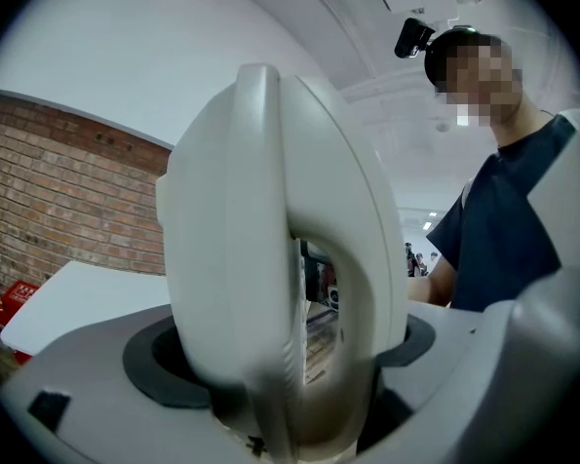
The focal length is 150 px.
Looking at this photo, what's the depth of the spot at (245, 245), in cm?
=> ~5.1 cm
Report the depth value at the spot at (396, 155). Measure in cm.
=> ~224.7 cm
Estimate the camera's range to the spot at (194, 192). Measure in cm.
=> ~5.5 cm
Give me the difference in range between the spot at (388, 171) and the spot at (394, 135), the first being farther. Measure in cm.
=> ~51.9 cm
